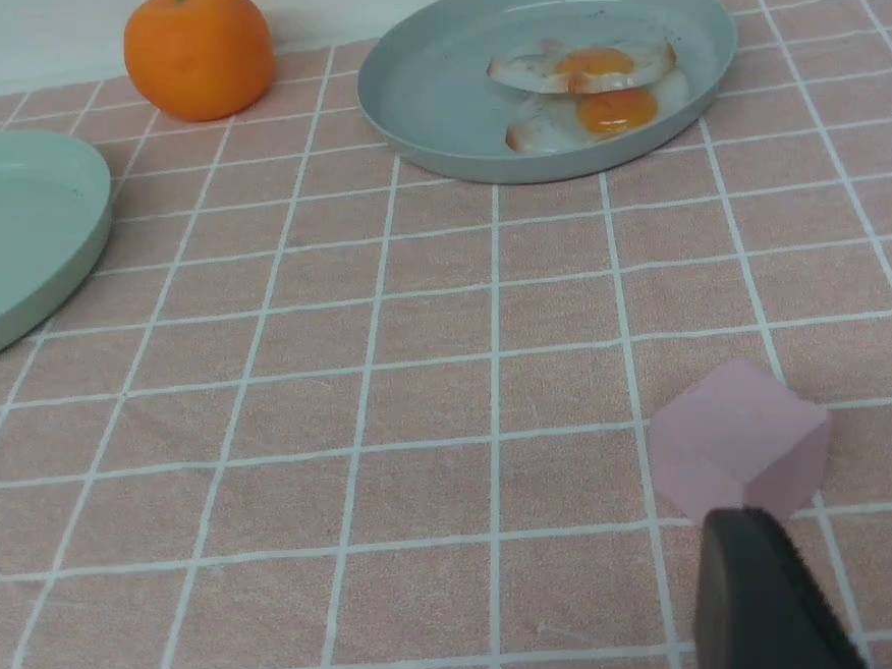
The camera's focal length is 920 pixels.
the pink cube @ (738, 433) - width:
5 centimeters
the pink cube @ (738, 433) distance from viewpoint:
25 centimeters
